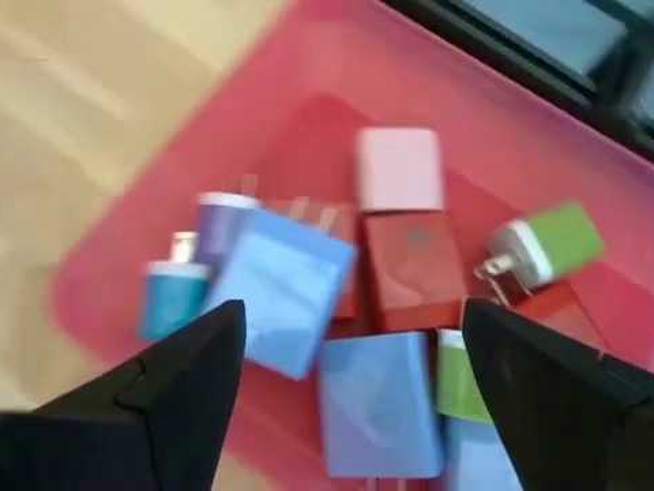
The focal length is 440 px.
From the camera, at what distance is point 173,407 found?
0.07 meters

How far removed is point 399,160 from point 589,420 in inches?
6.68

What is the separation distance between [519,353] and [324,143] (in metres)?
0.19

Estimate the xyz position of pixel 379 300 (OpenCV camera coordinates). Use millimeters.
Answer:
(24, 25, 202)

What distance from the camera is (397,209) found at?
0.21 m

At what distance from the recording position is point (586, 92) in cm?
25.5

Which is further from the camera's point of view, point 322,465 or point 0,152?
point 0,152

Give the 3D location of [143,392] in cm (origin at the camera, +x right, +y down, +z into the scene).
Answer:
(-2.6, 2.1, 6.2)

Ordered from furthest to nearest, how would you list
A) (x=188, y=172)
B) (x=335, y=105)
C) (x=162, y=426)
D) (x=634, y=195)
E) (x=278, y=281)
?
1. (x=335, y=105)
2. (x=634, y=195)
3. (x=188, y=172)
4. (x=278, y=281)
5. (x=162, y=426)

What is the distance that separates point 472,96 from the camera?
21.0cm

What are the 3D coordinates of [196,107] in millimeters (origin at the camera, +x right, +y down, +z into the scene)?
(-74, -79, 249)

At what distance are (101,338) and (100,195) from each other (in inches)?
3.75

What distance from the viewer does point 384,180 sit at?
218mm

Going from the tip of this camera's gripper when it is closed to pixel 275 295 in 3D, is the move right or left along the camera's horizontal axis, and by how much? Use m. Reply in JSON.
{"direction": "left", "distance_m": 0.028}

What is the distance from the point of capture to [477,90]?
0.20 m

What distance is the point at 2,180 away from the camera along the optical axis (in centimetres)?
22.7

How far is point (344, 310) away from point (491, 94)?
11.8cm

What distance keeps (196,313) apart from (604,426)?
15.9cm

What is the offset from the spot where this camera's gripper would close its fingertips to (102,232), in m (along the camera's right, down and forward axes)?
(-0.090, -0.023, 0.050)

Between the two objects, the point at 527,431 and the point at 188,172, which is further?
the point at 188,172

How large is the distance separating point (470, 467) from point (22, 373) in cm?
20.4

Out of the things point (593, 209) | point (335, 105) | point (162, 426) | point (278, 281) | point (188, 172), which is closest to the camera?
point (162, 426)

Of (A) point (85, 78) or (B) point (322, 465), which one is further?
(A) point (85, 78)

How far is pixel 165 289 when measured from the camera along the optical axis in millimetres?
187

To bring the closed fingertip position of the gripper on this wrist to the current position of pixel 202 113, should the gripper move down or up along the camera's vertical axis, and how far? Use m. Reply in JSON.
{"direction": "up", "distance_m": 0.071}

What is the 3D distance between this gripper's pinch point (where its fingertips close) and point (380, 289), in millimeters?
93

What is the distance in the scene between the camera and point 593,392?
0.06m
